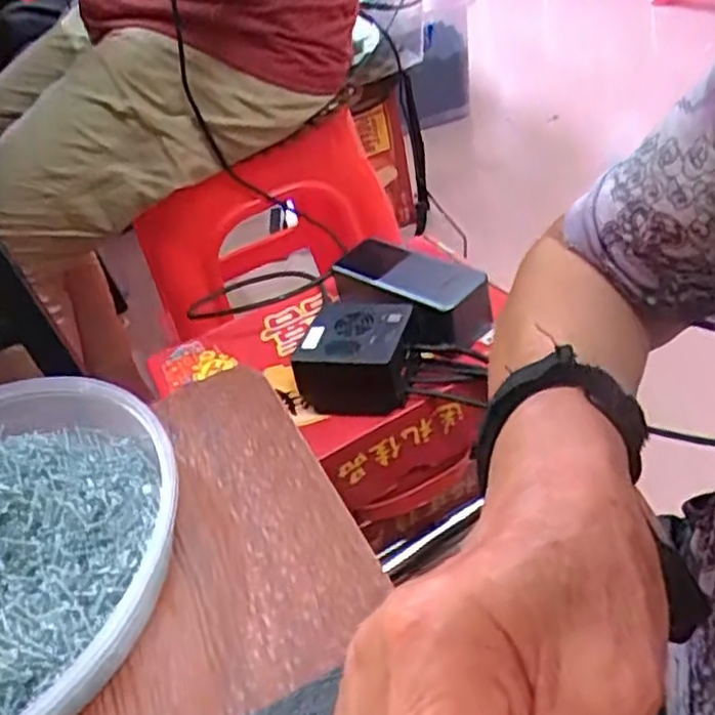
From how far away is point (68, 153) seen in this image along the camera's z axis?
75.7 centimetres

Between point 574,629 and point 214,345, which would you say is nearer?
point 574,629

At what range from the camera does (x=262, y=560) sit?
0.374 metres

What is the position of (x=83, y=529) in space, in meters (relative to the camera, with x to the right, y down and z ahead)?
(-0.144, 0.090, 0.385)

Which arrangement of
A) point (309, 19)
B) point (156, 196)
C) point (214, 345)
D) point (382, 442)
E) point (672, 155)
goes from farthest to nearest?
point (156, 196), point (309, 19), point (214, 345), point (382, 442), point (672, 155)

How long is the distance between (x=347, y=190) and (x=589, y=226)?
2.289ft

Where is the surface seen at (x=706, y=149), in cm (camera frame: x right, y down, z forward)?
(13.1, -7.8, 27.5)

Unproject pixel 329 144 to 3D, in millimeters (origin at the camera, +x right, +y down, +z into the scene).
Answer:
(-34, -258, 889)

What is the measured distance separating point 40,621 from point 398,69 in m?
1.126

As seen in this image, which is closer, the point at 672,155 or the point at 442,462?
the point at 672,155

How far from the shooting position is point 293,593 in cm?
35.6

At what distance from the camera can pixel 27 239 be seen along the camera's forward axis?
31.16 inches

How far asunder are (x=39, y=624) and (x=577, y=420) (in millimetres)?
262

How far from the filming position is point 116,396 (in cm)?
42.4

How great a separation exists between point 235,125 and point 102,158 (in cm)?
14.2

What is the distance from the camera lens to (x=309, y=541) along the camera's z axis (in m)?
0.377

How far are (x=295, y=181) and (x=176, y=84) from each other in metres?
0.185

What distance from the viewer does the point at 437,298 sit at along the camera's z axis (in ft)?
1.779

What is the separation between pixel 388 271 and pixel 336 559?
0.887ft

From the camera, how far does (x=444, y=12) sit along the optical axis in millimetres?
1481

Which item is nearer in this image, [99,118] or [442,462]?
[442,462]

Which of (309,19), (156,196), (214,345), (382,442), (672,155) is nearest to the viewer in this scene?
(672,155)

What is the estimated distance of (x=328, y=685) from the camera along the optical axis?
0.303 meters
